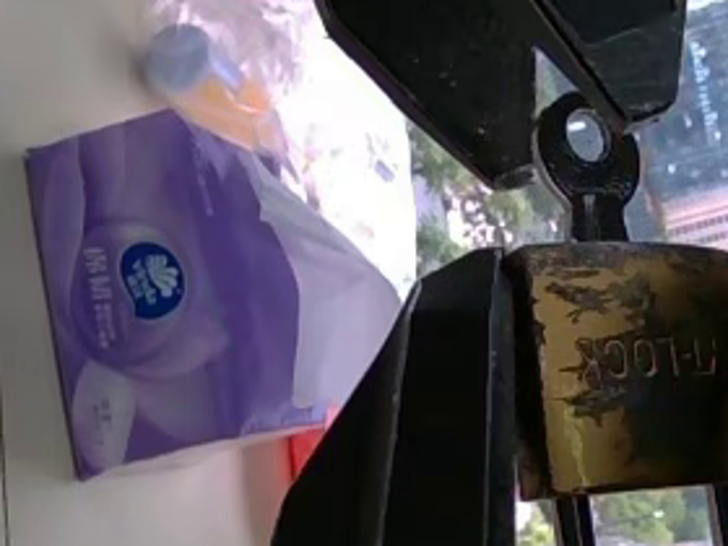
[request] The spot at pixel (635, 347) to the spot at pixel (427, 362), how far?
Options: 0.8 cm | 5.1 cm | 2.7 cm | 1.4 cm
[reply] 2.7 cm
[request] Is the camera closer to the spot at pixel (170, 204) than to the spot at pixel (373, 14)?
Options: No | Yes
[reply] No
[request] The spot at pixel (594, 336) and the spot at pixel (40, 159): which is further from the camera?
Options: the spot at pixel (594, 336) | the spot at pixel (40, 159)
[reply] the spot at pixel (40, 159)
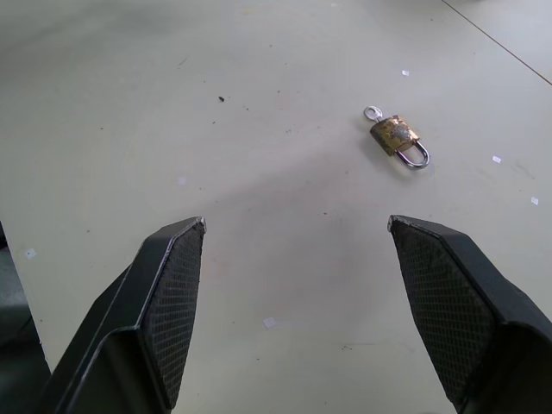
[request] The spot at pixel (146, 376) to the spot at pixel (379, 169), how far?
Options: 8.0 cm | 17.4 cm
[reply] 17.4 cm
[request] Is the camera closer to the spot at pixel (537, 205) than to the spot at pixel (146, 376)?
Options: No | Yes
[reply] No
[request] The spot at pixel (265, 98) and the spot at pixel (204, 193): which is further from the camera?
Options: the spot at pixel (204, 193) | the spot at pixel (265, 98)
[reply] the spot at pixel (265, 98)
